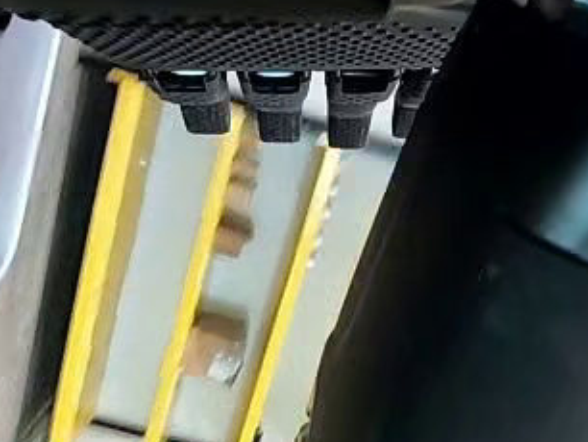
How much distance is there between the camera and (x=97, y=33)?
0.09 metres

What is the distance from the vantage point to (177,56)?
9.8 cm

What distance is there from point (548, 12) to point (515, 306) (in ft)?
0.09

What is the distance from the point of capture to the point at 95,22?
7.7cm

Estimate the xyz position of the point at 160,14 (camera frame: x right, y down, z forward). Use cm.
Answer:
(-1.5, -2.4, 6.7)

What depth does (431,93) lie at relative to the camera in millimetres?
62

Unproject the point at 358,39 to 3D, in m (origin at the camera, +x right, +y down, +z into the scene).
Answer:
(0.009, -0.026, 0.081)

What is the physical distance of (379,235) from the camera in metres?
0.07

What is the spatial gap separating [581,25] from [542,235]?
1.9 cm

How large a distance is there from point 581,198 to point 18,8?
0.07 m

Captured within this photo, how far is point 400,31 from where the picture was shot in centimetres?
7.7

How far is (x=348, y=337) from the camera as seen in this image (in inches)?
2.88

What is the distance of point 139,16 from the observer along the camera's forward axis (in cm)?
7.0

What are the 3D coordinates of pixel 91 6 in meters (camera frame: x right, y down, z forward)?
(-0.022, -0.024, 0.065)

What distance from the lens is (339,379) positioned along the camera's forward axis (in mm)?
74

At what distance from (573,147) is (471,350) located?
0.02 metres
